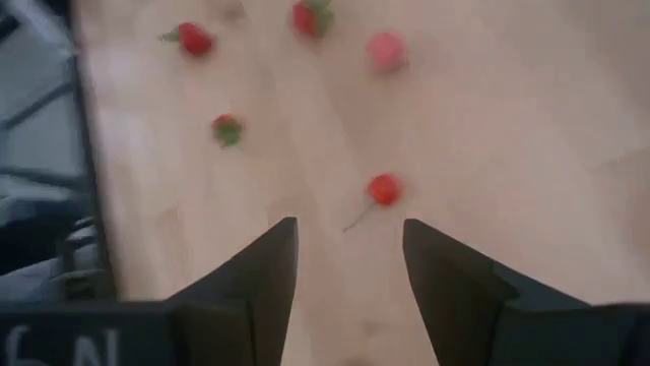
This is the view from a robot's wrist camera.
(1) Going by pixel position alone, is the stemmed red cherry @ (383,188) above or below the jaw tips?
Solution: Above
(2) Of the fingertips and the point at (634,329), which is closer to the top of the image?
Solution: The fingertips
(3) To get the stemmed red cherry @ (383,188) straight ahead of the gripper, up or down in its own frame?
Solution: Down
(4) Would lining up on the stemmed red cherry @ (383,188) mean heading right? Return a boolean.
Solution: True
